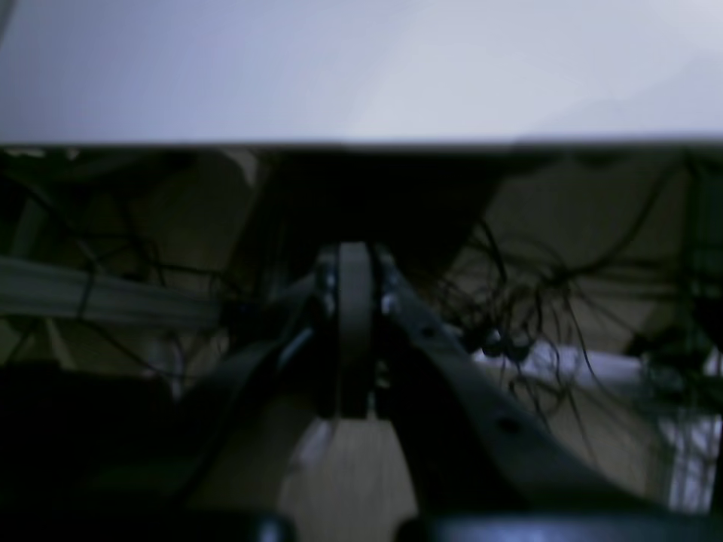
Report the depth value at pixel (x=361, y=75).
0.186 m.
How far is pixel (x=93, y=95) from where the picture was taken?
0.218 m.
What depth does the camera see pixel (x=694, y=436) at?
0.657 m.
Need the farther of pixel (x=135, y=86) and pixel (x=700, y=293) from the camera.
Pixel (x=700, y=293).
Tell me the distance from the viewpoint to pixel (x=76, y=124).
0.218 m.
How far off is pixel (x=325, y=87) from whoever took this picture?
0.189 m.
